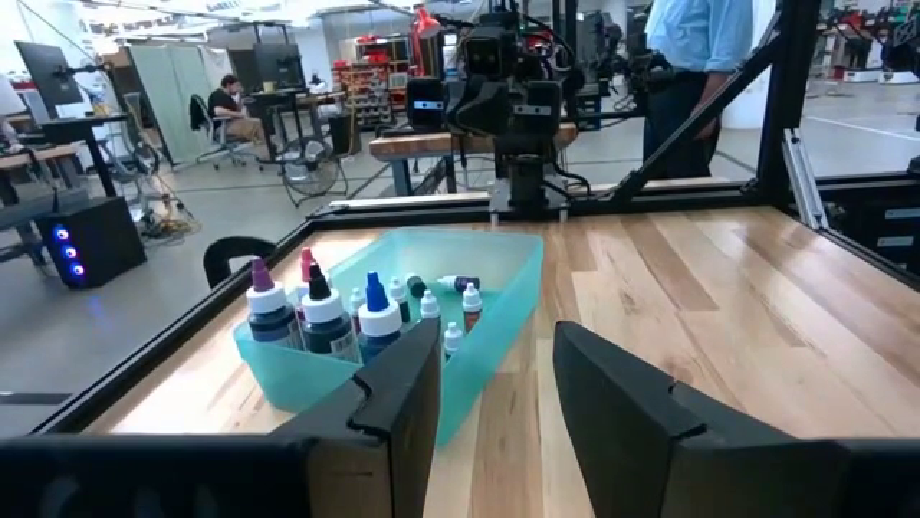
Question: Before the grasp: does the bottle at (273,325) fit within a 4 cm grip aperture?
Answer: Yes.

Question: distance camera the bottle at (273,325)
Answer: It's about 35.2 cm away.

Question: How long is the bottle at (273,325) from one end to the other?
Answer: That's around 6.8 cm.

